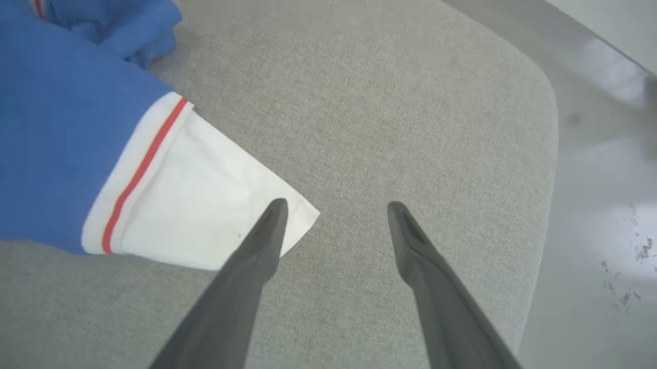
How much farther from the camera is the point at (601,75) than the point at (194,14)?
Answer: Something like 25.4 in.
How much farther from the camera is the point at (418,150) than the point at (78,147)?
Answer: Something like 3.4 in.
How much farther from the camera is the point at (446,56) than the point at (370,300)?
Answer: Something like 2.5 in.
